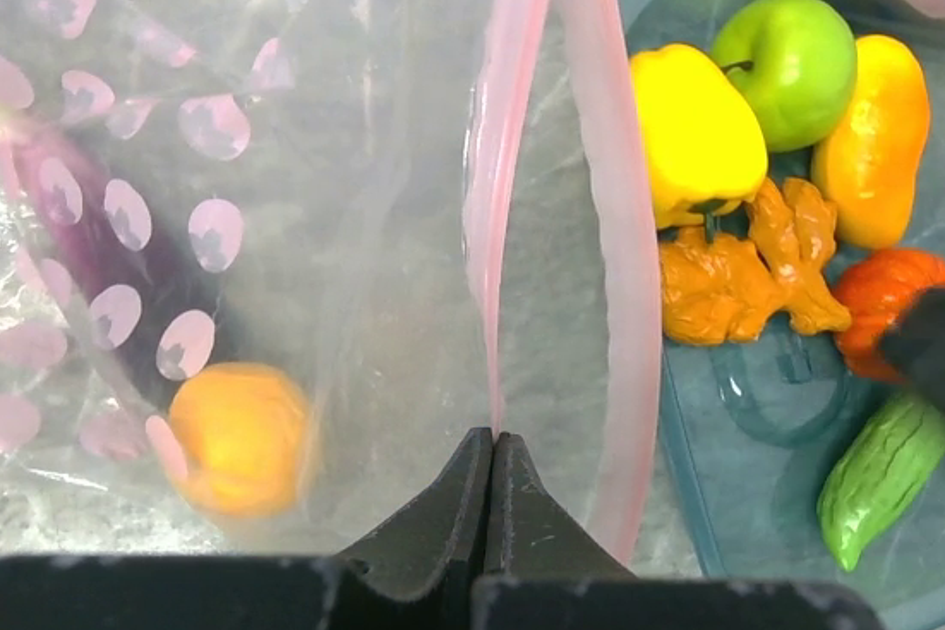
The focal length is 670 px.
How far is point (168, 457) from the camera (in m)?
0.295
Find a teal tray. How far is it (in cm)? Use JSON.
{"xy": [683, 469], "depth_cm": 39.7}
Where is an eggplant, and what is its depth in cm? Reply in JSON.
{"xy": [48, 210], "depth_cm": 30.3}
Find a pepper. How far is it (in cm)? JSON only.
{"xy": [698, 124], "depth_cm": 32.5}
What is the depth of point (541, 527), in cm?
9.0
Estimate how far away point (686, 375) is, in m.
0.397
